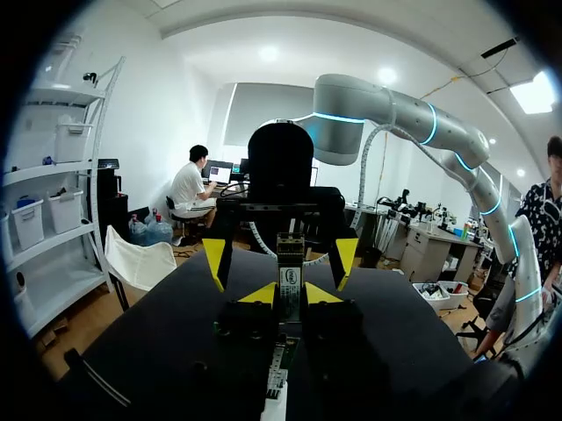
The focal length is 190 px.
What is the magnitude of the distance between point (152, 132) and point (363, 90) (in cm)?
246.4

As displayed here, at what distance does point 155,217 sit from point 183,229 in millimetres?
656

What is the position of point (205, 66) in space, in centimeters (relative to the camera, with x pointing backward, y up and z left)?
(-195.4, 232.1, 132.1)

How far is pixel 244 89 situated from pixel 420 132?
330.8 cm

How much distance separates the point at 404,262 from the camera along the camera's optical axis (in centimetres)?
172.6

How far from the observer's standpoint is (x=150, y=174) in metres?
1.835

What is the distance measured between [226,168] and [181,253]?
1.459 m

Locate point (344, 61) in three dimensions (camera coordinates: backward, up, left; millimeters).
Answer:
(-1627, 1894, -681)

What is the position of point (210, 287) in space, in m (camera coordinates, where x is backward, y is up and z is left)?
(-0.361, -0.161, 0.176)

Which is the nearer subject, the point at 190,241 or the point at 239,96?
the point at 190,241

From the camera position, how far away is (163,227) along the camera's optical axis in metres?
1.506

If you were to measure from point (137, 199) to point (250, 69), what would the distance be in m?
2.444

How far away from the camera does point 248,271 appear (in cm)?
46.2

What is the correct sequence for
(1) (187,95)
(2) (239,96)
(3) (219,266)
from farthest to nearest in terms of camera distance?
(2) (239,96) > (1) (187,95) > (3) (219,266)

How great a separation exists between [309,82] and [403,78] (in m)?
1.467

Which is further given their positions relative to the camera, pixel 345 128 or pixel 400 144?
pixel 400 144

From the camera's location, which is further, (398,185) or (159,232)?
(398,185)

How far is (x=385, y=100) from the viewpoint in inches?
9.52

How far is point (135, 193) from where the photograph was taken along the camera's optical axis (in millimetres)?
1618

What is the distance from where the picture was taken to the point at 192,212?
1902 mm

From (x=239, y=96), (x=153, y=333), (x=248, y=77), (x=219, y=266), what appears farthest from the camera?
(x=239, y=96)

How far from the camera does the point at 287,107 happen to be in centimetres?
263.5

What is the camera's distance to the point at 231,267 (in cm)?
46.3
